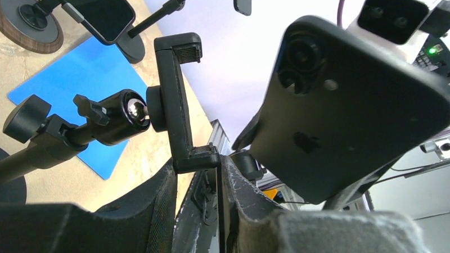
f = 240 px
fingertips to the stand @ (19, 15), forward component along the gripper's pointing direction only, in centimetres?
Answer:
About 22.7 cm.
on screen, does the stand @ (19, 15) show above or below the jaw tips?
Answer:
Above.
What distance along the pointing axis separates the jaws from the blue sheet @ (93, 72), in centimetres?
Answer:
About 23.8 cm.
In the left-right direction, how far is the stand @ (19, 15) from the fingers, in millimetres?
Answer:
Left by 244 mm.
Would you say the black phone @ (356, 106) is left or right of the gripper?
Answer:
Right.
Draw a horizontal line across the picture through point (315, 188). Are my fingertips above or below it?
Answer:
Above.
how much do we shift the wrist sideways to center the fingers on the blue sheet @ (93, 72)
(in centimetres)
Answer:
Left by 19.0 cm.
